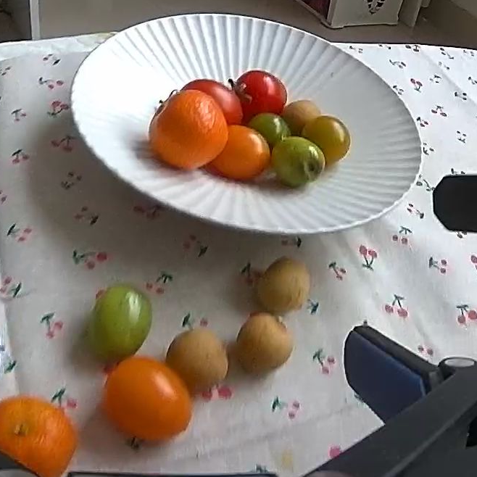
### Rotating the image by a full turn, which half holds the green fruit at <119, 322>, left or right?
left

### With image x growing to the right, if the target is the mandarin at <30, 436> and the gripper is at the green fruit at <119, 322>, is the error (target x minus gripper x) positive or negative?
negative

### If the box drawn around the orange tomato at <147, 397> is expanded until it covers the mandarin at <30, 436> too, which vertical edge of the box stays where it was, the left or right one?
right

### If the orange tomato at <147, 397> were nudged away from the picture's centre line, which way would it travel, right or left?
left

